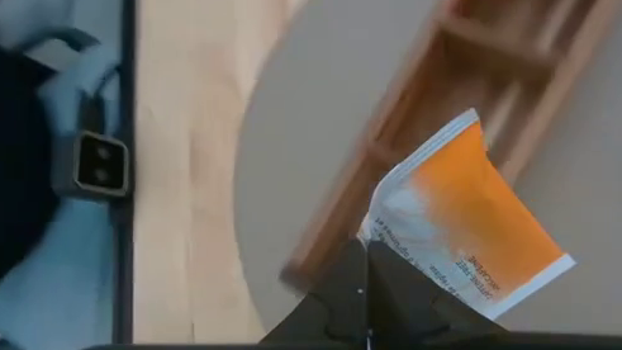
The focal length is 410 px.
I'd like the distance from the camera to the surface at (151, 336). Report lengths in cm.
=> 30.5 centimeters.
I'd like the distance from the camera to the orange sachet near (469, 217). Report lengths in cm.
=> 11.6 centimeters.
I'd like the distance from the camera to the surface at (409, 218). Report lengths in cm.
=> 11.3 centimeters.
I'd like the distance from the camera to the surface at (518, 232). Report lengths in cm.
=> 11.8 centimeters.
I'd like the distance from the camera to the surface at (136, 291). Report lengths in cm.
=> 32.0 centimeters.
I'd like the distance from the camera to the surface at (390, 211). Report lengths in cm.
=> 11.2 centimeters.
